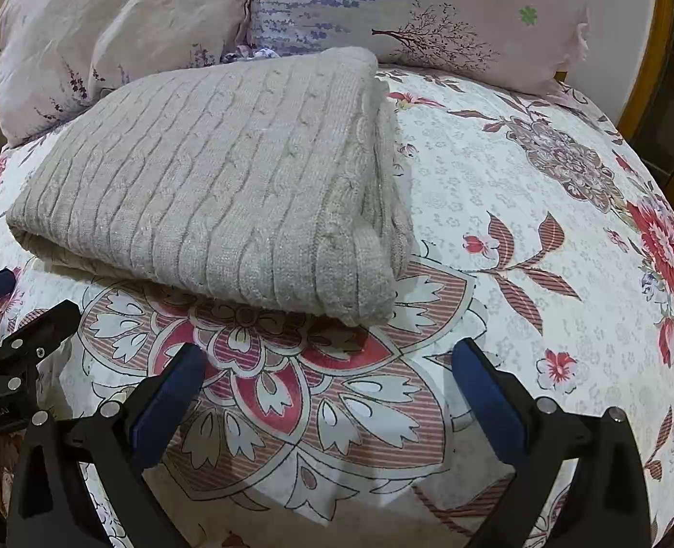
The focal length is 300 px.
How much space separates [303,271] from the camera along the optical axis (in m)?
0.088

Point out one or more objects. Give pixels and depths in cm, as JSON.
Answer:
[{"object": "bedspread", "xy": [545, 235], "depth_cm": 14.6}]

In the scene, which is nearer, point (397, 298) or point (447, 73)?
point (397, 298)

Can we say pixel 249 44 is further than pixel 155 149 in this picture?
Yes

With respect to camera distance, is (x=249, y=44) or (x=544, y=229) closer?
(x=544, y=229)

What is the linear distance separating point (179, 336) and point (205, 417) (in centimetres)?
3.8

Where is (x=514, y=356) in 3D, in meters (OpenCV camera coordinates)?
(0.077, 0.036, 0.109)

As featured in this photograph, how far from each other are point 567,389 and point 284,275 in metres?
0.132

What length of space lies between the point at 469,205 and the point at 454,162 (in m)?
0.040

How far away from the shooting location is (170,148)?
0.116 m

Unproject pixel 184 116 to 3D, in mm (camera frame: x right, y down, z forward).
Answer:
(-80, -82, 125)

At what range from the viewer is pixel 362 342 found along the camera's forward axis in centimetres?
11.7

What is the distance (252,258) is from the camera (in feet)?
0.300

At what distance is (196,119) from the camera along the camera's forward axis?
0.124 m

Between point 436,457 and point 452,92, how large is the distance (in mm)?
304

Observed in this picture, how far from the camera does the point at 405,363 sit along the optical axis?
111mm

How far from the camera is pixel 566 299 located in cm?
12.3

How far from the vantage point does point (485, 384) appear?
0.278ft
